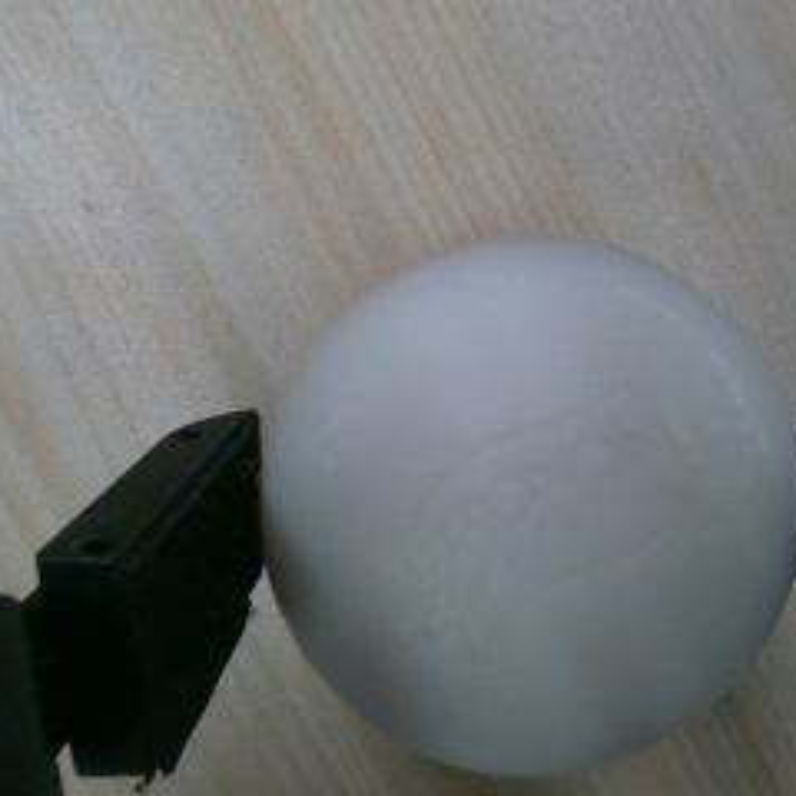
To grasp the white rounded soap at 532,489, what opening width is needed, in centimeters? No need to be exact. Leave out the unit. 6
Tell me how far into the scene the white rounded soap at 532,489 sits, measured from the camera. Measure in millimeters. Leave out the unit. 80
